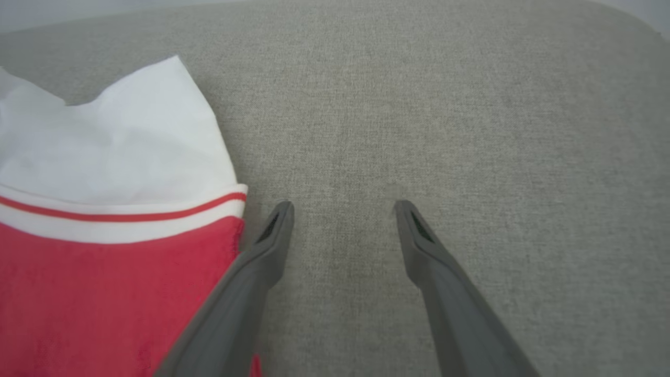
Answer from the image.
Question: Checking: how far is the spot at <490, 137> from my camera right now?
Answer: 0.131 meters

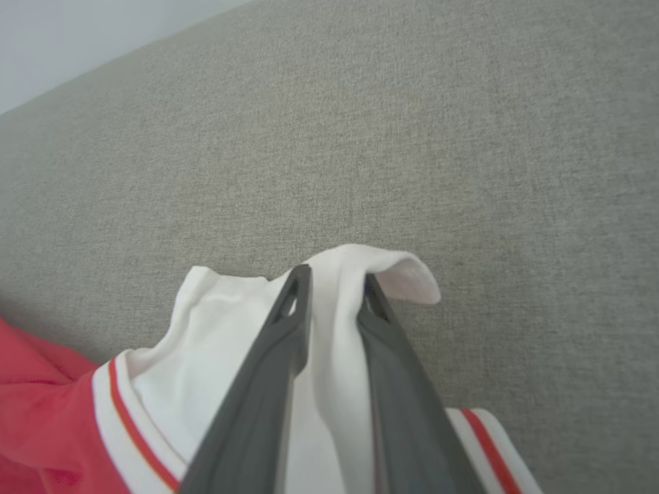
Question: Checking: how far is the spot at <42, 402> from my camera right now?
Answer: 0.132 meters

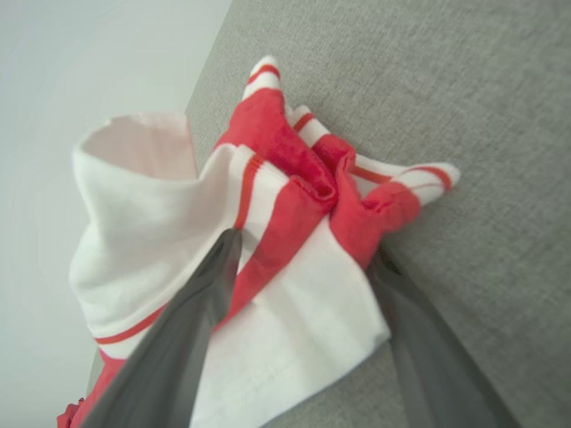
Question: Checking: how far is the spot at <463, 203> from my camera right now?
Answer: 0.083 meters

